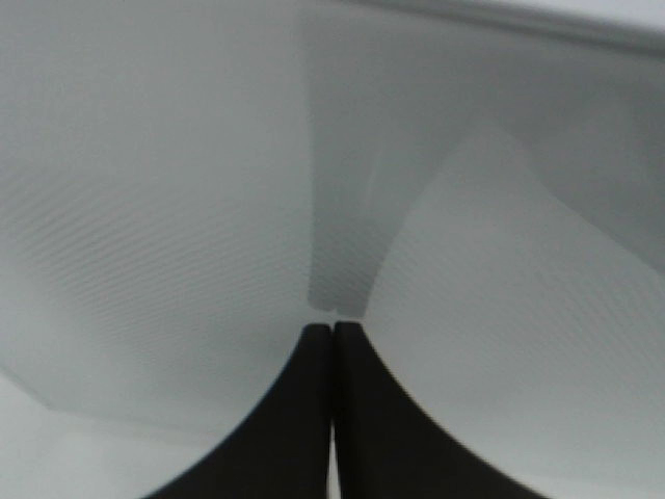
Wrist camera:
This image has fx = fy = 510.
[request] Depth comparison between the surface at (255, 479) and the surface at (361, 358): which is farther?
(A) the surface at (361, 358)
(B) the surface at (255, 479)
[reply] A
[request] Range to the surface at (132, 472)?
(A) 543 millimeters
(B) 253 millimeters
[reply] B
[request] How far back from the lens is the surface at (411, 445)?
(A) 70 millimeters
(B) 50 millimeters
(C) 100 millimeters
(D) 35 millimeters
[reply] A
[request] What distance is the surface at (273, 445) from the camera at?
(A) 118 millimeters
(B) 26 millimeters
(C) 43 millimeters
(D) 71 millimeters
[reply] D
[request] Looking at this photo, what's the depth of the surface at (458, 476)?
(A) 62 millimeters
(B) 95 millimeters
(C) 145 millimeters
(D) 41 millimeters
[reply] A
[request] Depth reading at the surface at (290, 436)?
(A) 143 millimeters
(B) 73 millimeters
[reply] B
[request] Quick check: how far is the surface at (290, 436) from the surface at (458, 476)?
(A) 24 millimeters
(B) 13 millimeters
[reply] A
